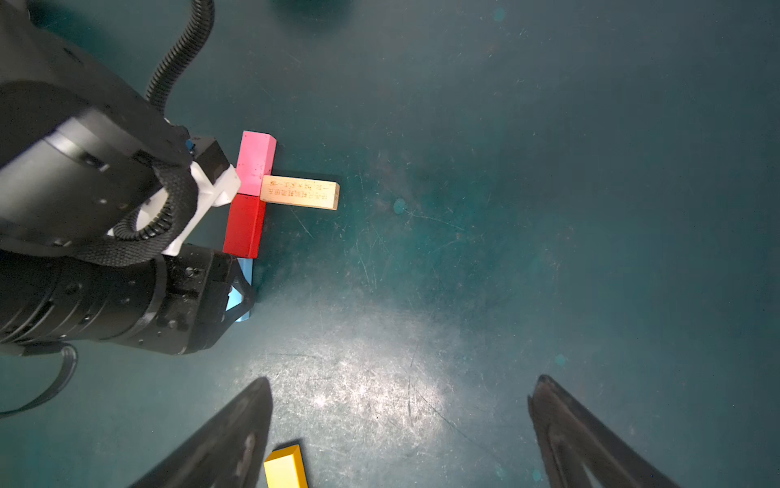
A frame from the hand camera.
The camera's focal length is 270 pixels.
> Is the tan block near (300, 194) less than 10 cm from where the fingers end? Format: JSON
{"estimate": false}
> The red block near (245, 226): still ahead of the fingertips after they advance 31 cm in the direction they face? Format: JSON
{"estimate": false}
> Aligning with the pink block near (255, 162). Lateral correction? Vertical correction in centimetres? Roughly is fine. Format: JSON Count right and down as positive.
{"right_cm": -14, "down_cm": -3}
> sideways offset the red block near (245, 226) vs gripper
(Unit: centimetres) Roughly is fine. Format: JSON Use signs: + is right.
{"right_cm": -15}
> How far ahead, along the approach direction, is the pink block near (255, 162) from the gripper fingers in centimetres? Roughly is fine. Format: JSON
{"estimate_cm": 22}
